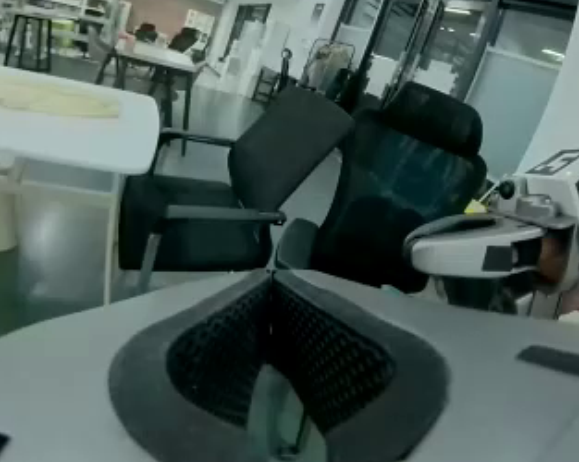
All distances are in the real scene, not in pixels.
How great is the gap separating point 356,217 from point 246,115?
12.121 ft

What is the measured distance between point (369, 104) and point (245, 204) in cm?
328.5

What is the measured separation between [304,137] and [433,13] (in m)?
3.275

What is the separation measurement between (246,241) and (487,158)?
2750 millimetres

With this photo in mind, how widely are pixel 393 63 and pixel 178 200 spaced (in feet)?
11.501

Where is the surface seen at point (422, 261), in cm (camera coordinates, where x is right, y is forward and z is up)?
(9.7, 20.6, -2.6)

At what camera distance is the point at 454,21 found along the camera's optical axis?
2388 millimetres

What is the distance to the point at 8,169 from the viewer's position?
0.671m

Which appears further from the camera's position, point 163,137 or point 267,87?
point 267,87

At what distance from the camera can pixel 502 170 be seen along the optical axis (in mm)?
2436

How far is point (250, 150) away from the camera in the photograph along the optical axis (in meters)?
1.062

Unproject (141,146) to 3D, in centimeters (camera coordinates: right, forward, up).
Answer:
(-38.3, 64.3, 19.8)

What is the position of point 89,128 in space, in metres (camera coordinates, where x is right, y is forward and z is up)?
(-0.530, 0.602, 0.237)

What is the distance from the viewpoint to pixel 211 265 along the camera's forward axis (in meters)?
0.887

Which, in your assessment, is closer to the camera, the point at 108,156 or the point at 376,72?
the point at 108,156

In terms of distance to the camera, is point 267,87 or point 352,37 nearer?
point 352,37

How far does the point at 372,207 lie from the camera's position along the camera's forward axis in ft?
3.028

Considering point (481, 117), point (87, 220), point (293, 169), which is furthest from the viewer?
point (481, 117)

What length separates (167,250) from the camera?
840 mm

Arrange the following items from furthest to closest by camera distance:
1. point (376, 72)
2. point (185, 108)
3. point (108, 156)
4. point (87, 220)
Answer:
point (376, 72) > point (185, 108) > point (87, 220) > point (108, 156)

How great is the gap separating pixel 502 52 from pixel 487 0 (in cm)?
64.5

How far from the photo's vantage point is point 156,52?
5.961 feet

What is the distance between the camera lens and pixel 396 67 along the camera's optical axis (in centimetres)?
311.9
